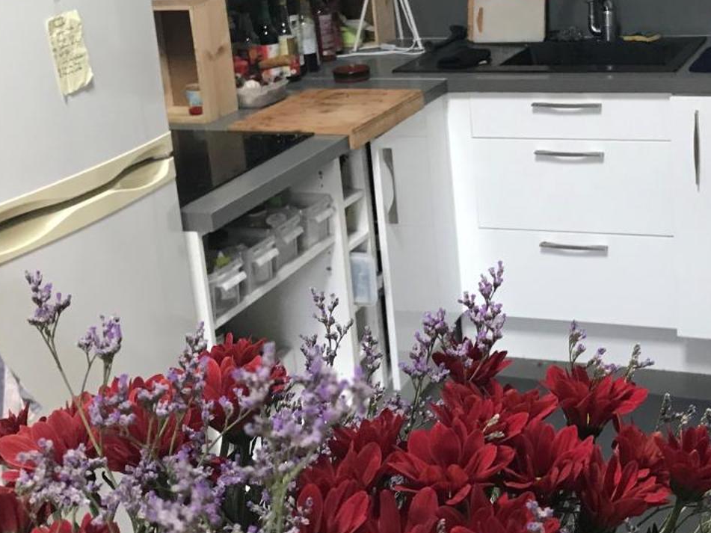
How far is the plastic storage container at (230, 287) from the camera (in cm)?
239.3
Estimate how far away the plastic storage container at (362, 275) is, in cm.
299.2
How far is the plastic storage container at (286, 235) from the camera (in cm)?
265.8
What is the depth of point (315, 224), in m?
2.787
